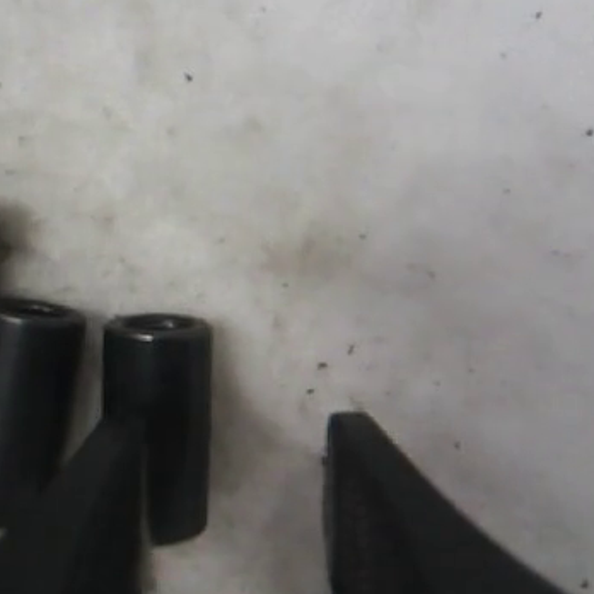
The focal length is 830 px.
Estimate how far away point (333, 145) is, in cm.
14.0
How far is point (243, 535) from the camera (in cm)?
14.5
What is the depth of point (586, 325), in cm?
14.1
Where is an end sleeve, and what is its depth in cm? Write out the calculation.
Location: (159, 424)
Edge pixels: (157, 313), (157, 545)
Span in pixels = 545 − 313 = 232 px
Actual span ≈ 3.6 cm
Depth = focal length × actual span / span in pixels = 830 × 3.6 / 232 = 12.9 cm
